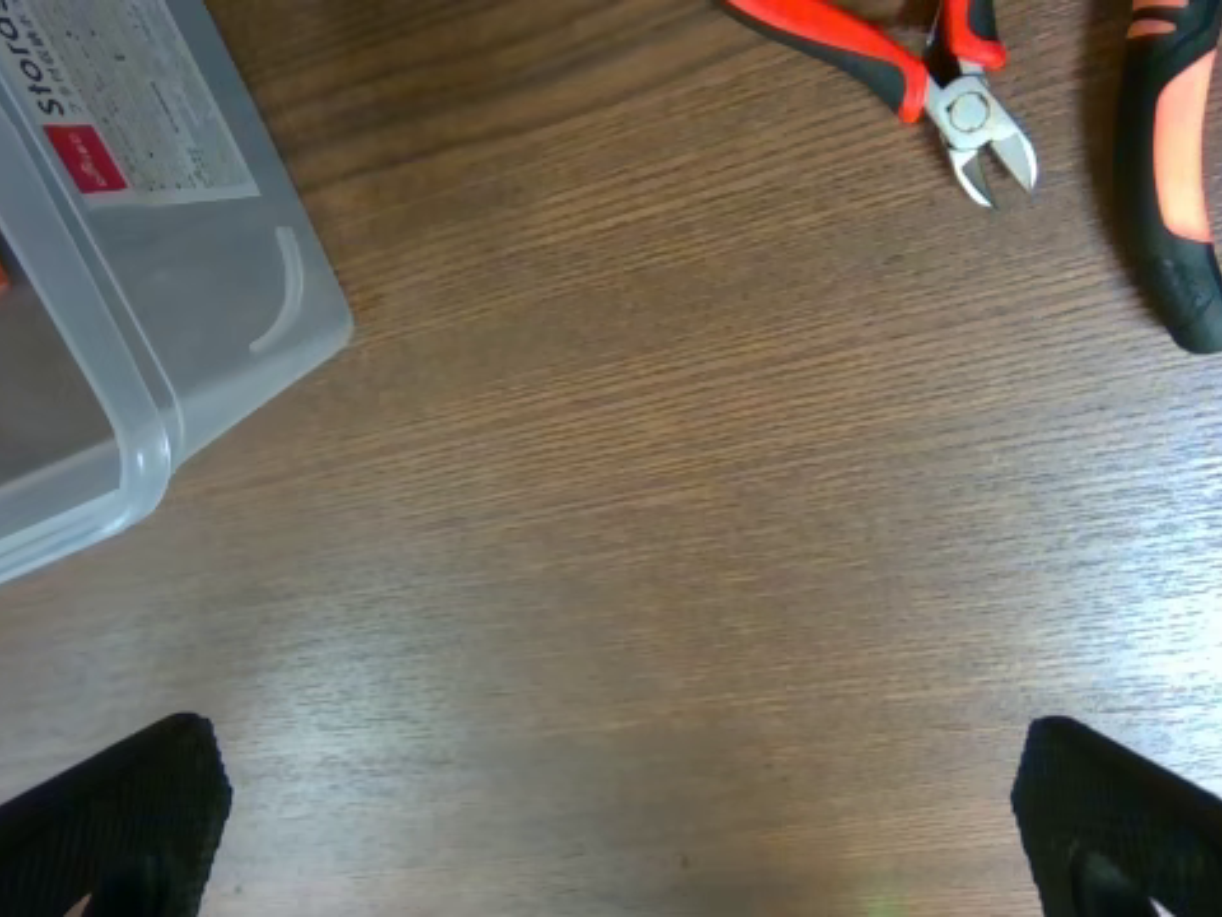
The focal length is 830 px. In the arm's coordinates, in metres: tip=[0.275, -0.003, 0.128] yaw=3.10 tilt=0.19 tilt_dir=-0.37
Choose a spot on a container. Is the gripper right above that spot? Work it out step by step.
Container: at (16, 411)
Where the gripper would land: (714, 402)
Error right in the image ≈ -0.229 m
Error up in the image ≈ -0.019 m
Image right, in the arm's axes = (cos(yaw), sin(yaw)) = (cos(3.10), sin(3.10)) = (-0.999, 0.042)
Image up, in the arm's axes = (-sin(yaw), cos(yaw)) = (-0.042, -0.999)
Move = error right * image right + error up * image up = -0.229 * (-0.999, 0.042) + (-0.019) * (-0.042, -0.999) = (0.230, 0.009) m
Target = tip + move = (0.275, -0.003) + (0.230, 0.009) = (0.505, 0.006) m
Length of the move = sqrt(0.230^2 + 0.009^2) = 0.230 m
Lined up (within 0.02 m)? 0.230 >= 0.02, so no
